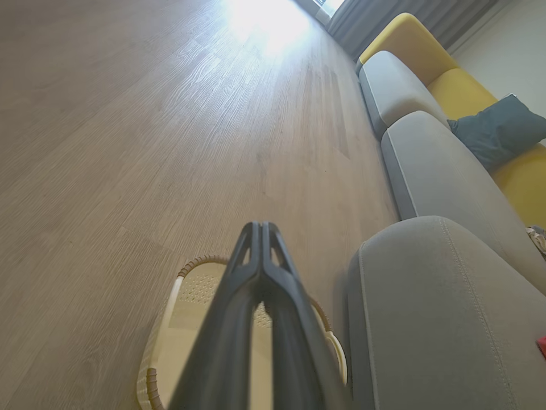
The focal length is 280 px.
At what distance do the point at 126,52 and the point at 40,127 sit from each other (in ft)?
1.333

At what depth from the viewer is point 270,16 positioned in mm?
1949

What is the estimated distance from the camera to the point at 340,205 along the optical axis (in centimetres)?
105.5

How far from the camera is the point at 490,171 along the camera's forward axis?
5.009 ft

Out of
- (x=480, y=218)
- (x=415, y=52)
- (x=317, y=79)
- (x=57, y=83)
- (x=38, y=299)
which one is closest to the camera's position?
(x=38, y=299)

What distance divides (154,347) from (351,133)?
1492 mm

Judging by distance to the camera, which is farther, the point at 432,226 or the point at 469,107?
the point at 469,107

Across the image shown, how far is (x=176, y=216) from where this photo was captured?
60.6 cm

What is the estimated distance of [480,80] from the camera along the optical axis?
2388 mm

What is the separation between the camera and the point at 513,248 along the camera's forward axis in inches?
34.98

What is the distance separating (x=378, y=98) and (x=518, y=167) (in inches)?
35.83

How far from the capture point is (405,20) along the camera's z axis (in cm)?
225.1

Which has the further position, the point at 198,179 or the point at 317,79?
the point at 317,79

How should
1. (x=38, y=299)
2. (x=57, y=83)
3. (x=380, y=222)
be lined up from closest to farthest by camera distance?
(x=38, y=299)
(x=57, y=83)
(x=380, y=222)

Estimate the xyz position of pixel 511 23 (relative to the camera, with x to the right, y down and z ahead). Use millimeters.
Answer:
(2146, -1629, 2367)

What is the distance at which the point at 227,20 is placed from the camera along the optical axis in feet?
4.673

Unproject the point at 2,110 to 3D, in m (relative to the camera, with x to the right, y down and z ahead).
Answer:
(-0.517, -0.181, 0.497)

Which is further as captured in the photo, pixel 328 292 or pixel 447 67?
pixel 447 67

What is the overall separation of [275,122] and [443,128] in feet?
3.181

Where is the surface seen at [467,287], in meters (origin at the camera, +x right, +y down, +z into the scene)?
(0.359, 0.153, 0.514)

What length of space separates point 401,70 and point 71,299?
2.286 meters

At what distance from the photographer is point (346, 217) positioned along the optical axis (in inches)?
40.90

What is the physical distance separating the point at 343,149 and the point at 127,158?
3.362ft
